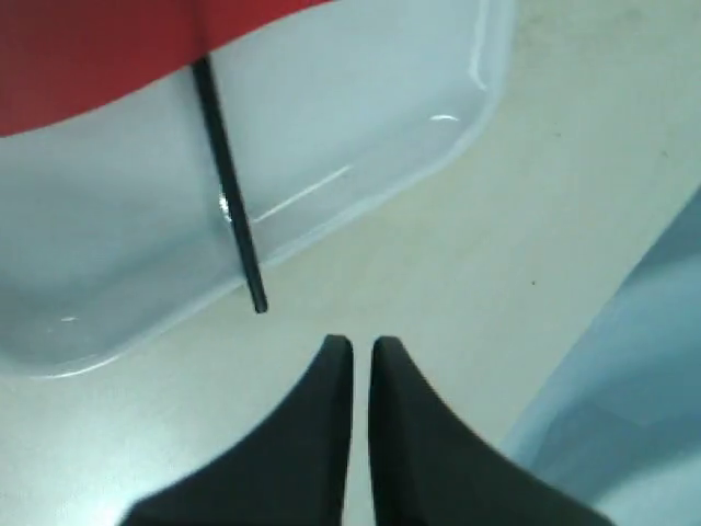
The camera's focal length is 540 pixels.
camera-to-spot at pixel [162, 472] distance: 28.8cm
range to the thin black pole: 19.5cm
